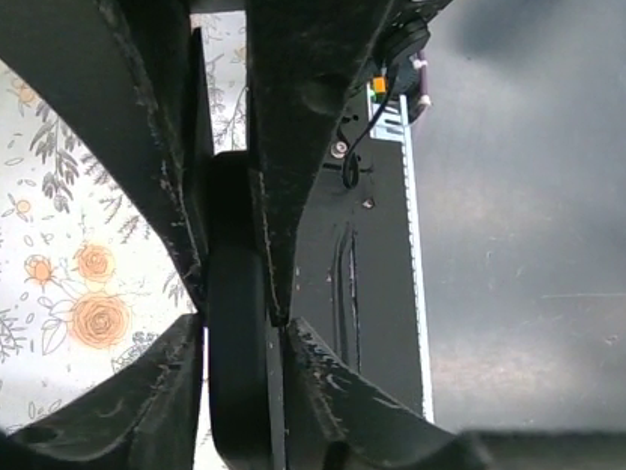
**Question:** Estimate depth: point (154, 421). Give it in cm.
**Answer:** 7.9cm

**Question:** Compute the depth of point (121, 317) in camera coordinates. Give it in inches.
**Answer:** 15.9in

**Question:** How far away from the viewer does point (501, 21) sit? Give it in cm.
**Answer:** 68.2cm

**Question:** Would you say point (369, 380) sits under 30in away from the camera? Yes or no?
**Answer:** yes

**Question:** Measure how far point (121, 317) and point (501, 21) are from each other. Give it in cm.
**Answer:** 53.1cm

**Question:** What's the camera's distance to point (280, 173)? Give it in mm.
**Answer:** 108mm

